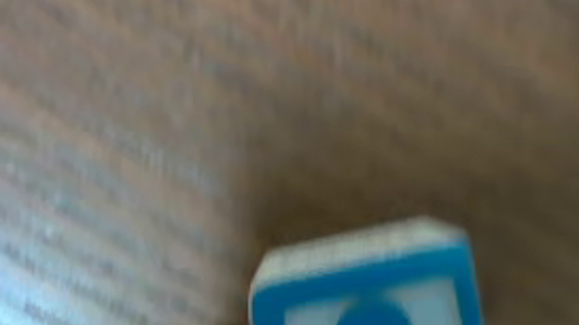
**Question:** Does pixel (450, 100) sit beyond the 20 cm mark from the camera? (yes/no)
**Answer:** No

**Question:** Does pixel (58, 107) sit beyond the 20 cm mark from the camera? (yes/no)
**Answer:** No

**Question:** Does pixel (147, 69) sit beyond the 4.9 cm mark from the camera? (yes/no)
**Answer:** Yes

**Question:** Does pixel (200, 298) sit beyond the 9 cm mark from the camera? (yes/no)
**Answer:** Yes

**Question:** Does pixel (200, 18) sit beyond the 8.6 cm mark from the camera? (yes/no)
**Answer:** Yes

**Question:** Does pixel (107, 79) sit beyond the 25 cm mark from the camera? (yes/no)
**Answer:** No

